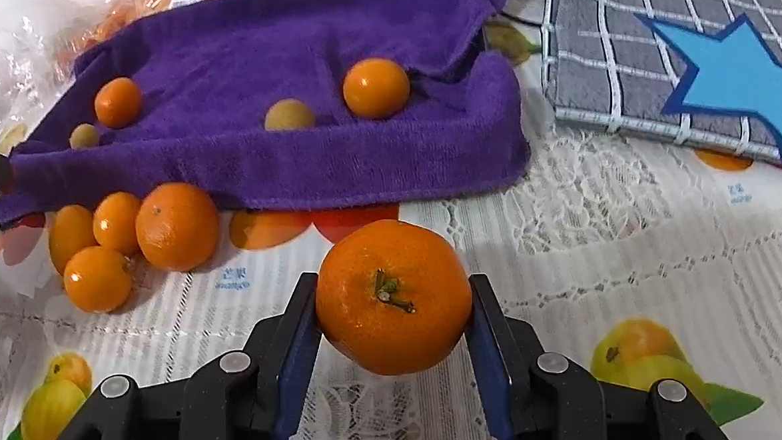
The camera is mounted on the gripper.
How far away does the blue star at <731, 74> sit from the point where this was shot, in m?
The depth is 0.184 m.
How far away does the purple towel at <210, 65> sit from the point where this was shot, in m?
The depth is 0.298 m.
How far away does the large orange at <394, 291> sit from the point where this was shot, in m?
The depth is 0.095 m.
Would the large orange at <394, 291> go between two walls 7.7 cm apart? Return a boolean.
true
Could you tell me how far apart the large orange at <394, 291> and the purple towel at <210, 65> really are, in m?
The distance is about 0.278 m.
